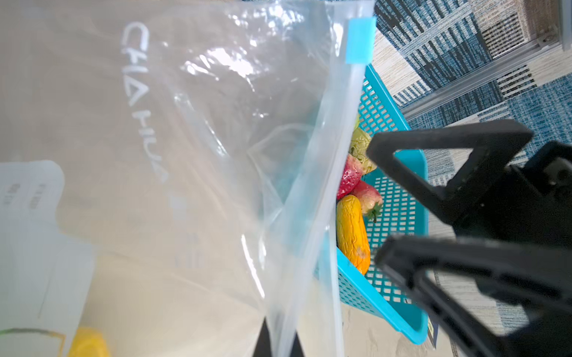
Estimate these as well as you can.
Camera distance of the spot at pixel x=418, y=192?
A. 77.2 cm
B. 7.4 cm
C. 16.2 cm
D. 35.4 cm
C.
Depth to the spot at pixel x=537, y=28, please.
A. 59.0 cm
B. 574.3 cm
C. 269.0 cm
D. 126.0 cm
A.
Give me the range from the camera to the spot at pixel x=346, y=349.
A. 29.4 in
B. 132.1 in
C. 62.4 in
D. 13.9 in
D.
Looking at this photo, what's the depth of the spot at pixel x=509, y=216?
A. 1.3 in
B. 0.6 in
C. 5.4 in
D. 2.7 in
C.
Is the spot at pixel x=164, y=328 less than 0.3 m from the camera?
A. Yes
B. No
A.
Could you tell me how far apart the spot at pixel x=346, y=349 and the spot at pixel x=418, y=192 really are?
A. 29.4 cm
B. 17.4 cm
A.
